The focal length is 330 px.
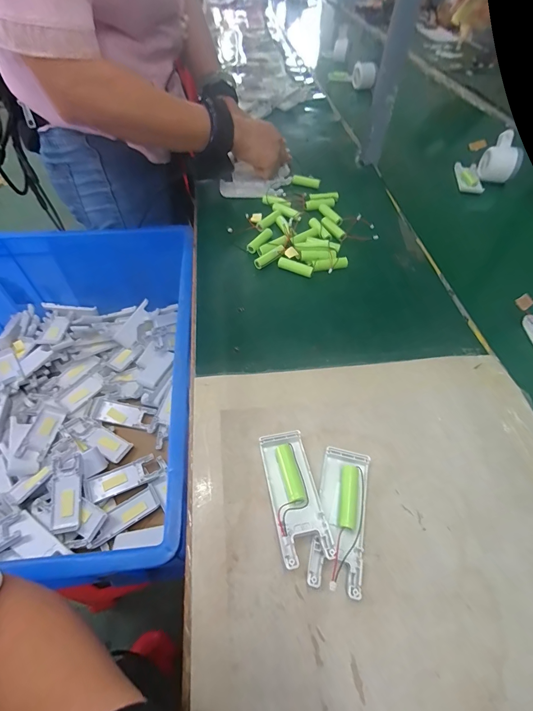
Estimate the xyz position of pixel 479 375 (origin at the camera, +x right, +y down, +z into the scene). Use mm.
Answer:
(229, 22, 353)

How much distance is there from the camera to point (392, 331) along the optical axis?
0.395 m

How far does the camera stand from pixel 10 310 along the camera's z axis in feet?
2.278

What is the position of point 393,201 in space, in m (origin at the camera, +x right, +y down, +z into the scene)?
(0.227, -0.274, 0.584)

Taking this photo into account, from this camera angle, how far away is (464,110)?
5.541ft

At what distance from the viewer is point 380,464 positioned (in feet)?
0.976

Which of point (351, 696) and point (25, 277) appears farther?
point (25, 277)

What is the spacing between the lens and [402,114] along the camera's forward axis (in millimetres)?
1884

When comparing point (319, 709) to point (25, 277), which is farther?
point (25, 277)

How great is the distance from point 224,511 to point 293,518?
5.6 centimetres

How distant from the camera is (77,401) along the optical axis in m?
0.606

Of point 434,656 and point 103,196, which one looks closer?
point 434,656

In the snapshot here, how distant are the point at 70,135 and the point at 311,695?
74.2 centimetres

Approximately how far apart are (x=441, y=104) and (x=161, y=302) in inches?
77.74

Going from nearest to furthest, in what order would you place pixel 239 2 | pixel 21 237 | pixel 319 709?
pixel 319 709
pixel 21 237
pixel 239 2

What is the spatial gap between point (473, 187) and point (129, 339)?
73.7 centimetres

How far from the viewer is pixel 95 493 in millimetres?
502

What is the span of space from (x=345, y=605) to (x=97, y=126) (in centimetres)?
59.8

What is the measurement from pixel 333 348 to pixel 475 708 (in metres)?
0.291

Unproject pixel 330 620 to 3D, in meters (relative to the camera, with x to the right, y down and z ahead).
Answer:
(0.045, 0.187, 0.231)

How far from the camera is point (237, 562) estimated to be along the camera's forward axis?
24.8 centimetres

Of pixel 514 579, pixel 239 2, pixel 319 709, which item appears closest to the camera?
pixel 319 709

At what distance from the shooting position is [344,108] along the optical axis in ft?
3.503
